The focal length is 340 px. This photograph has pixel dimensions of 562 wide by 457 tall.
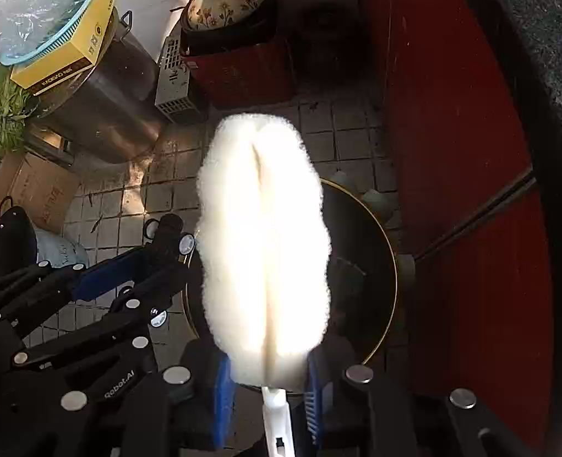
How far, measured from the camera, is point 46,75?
0.64m

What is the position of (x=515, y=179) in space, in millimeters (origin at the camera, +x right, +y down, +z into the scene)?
(155, -32, 182)

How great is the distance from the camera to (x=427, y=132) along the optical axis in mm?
410

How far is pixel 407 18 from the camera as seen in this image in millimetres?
381

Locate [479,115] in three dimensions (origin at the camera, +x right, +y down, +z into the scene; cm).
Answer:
(16.1, -9.0, 22.7)

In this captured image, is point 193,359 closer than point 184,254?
Yes

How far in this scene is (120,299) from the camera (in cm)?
15.3

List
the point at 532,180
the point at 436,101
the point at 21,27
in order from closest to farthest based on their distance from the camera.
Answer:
1. the point at 532,180
2. the point at 436,101
3. the point at 21,27

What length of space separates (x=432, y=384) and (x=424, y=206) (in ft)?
0.91

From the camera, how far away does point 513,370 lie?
0.595 feet

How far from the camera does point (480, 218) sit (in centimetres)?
25.7

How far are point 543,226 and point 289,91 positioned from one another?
0.90 meters

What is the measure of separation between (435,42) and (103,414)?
396mm

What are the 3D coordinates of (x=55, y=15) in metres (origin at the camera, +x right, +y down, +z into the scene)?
(-0.499, -0.479, 0.512)

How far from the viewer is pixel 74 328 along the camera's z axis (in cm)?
98.4

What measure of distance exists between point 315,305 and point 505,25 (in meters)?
0.14

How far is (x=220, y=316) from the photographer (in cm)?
9.4

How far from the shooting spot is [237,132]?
9.6 centimetres

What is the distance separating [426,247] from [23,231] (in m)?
0.99

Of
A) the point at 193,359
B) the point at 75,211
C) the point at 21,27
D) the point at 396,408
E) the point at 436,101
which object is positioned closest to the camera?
the point at 396,408

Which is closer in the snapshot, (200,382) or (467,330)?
(200,382)

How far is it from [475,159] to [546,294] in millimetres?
144

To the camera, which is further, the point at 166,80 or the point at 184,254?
the point at 166,80
